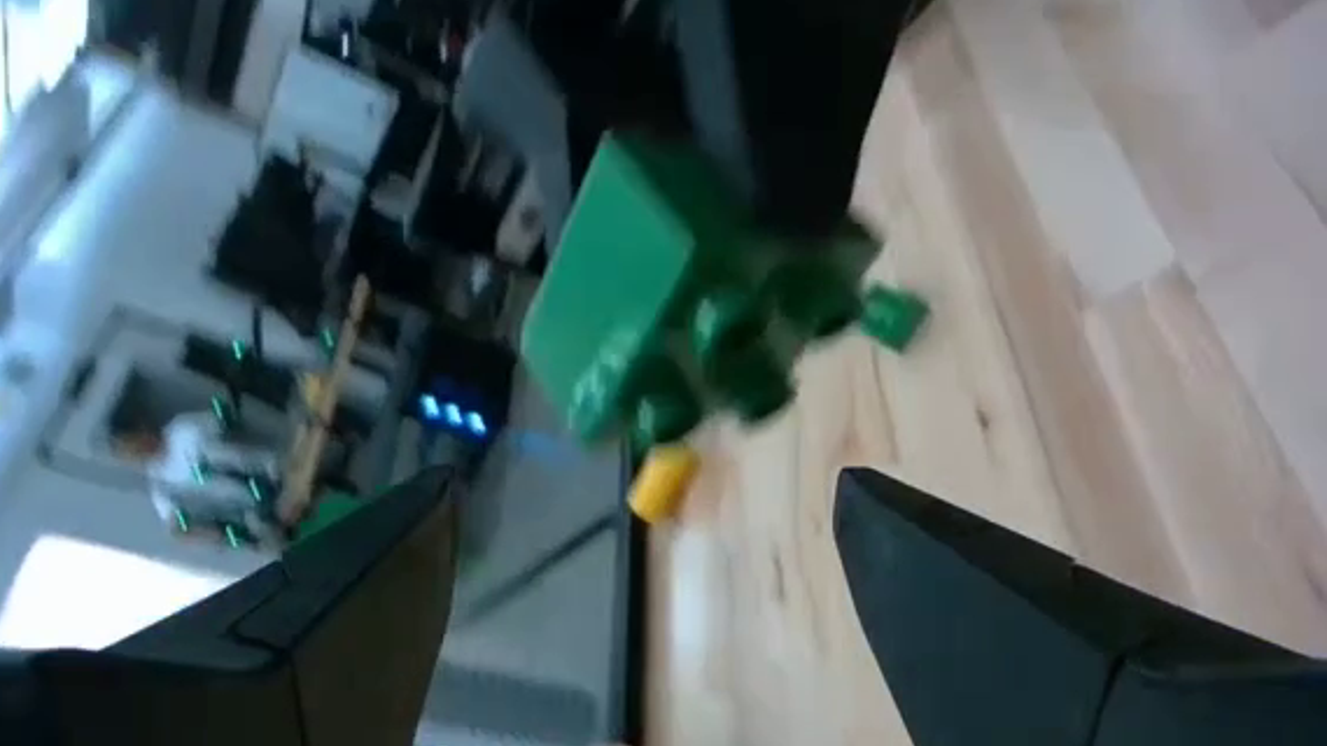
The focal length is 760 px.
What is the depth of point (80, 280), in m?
4.43
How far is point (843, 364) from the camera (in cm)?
48.2
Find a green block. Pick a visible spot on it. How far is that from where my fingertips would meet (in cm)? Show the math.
Where the fingertips would meet: pixel (657, 503), depth ≈ 11.0 cm
Green block: pixel (682, 306), depth ≈ 8.7 cm
Forward = object depth − fingertip depth = 8.7 − 11.0 = -2.3 cm
Right of the fingertips ≈ 0.1 cm
Down from the fingertips ≈ -2.6 cm
Distance = √(forward² + right² + down²) = √((-2.3)² + 0.1² + (-2.6)²) = 3.5 cm
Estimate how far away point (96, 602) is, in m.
3.89
